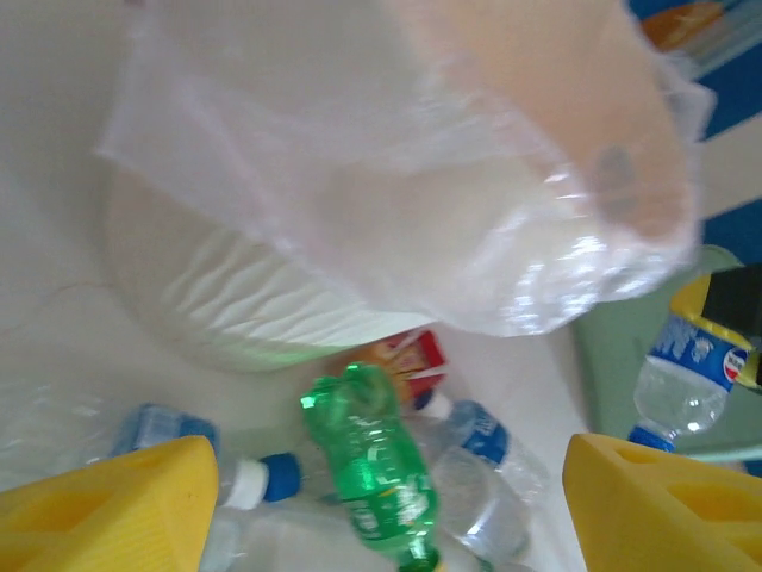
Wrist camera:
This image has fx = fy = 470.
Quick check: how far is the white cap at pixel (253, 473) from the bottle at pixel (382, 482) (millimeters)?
Roughly 85 millimeters.
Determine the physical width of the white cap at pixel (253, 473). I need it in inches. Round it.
Around 1 inch across.
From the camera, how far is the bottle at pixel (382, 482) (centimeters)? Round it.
Maybe 29 centimeters.
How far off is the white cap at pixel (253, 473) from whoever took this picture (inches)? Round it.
12 inches or so.
